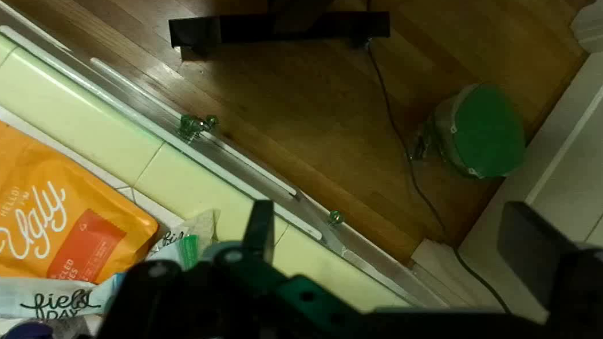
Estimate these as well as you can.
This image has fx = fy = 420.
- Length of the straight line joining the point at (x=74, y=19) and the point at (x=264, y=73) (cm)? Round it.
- 55 centimeters
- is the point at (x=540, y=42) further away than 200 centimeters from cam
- No
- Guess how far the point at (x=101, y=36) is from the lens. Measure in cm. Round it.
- 122 centimeters
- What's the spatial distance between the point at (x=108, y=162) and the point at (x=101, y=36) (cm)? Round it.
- 98 centimeters
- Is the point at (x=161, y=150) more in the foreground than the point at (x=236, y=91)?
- Yes
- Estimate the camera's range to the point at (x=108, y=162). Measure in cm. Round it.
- 41 centimeters
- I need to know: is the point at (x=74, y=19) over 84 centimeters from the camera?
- Yes
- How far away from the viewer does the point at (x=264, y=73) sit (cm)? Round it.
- 131 centimeters
